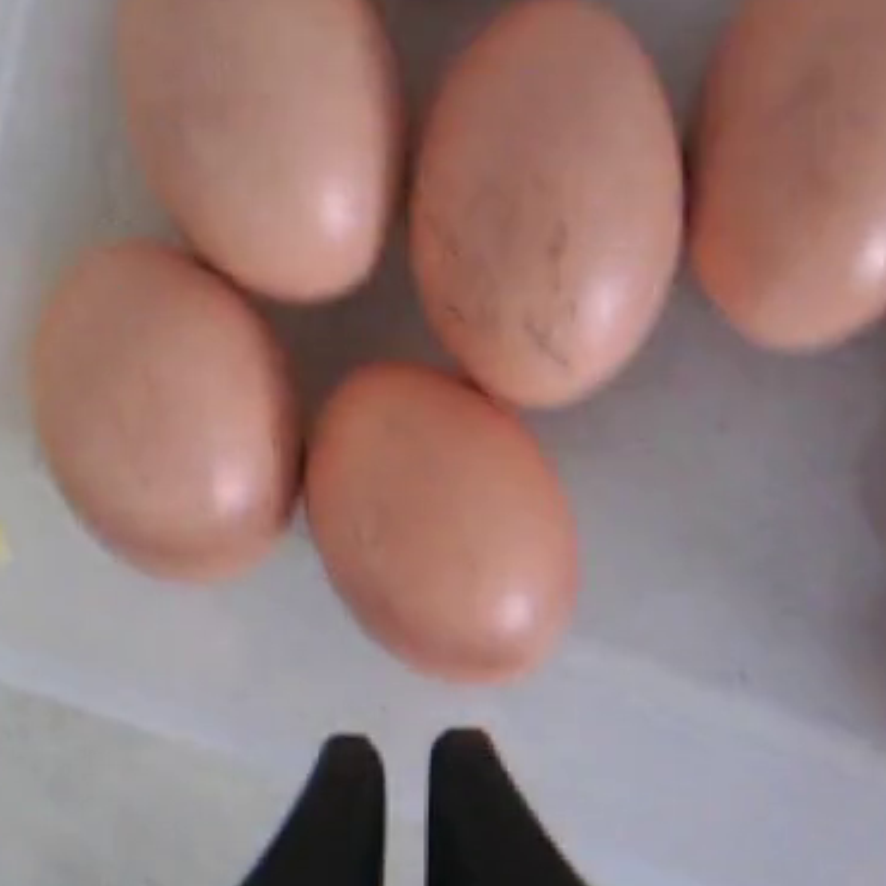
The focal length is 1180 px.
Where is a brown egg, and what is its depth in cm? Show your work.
Pixel: (549, 192)
Opposite edges: (413, 201), (681, 201)
Span in pixels = 681 − 413 = 268 px
True span ≈ 4.0 cm
Distance = focal length × true span / span in pixels = 1180 × 4.0 / 268 = 17.6 cm
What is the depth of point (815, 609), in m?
0.23
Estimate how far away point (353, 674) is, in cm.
23.8
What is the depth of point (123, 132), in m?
0.21
